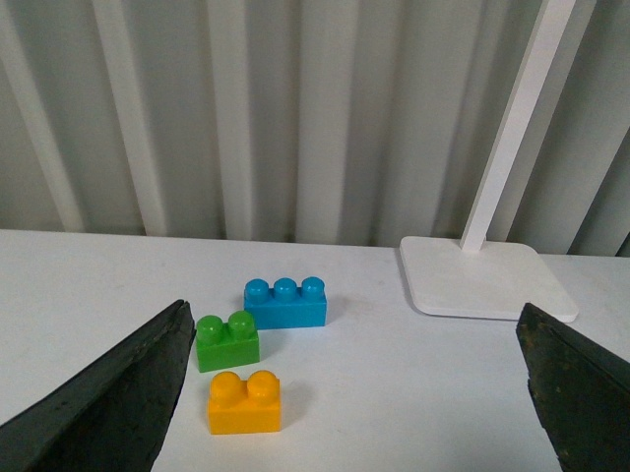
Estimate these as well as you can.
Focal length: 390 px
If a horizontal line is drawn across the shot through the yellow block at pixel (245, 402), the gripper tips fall above it.
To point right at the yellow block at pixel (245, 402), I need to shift 7 cm left and 23 cm down.
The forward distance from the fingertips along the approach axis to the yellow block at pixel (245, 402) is 15 cm.
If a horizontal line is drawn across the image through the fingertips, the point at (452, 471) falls below it.
